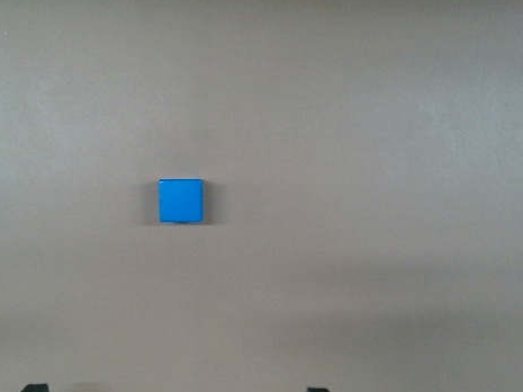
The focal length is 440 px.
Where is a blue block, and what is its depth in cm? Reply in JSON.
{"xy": [179, 195], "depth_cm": 50.6}
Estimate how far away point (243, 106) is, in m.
0.539
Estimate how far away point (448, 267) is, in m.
0.567
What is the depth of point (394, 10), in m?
0.521
